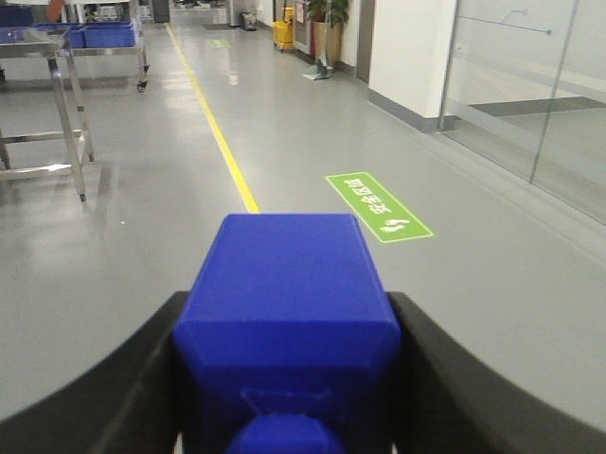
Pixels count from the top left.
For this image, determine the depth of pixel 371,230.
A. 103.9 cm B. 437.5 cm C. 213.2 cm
C
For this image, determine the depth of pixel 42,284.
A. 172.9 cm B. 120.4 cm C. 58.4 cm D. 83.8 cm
A
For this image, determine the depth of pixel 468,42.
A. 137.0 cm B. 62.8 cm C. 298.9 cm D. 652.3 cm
C
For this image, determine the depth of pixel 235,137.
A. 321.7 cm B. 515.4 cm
A
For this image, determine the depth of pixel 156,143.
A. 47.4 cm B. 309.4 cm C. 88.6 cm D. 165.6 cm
B
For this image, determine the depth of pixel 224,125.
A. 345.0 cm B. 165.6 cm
A
